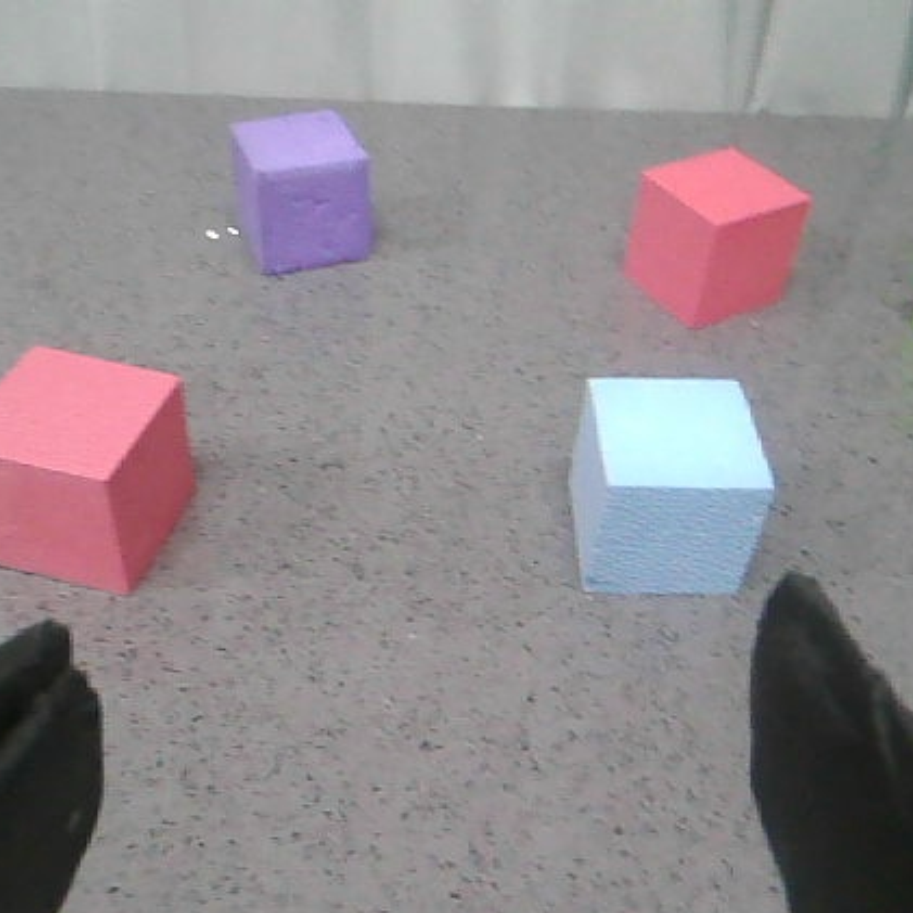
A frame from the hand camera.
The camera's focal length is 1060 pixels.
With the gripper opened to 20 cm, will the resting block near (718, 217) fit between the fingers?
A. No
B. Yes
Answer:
B.
